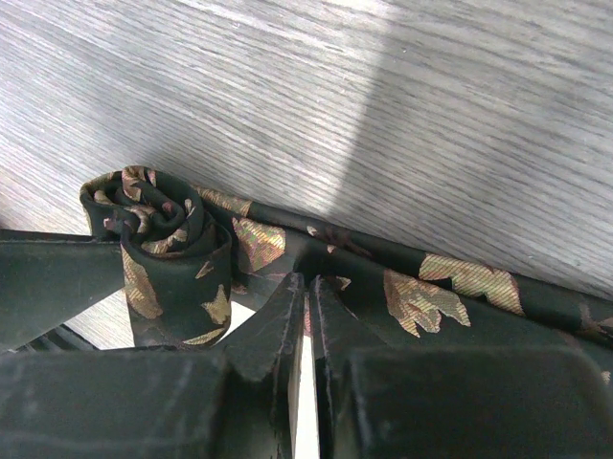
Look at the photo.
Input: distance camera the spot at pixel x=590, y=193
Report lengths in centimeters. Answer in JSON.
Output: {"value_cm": 9.5}
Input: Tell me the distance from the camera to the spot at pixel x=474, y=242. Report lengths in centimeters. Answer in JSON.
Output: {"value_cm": 11.6}
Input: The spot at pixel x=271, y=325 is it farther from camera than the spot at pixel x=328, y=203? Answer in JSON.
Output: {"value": false}
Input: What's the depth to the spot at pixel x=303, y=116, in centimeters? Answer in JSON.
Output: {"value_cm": 12.3}
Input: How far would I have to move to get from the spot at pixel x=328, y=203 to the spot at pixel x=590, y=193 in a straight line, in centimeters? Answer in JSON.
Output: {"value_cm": 7.1}
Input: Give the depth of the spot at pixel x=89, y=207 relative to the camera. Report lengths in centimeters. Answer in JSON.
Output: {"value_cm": 14.9}
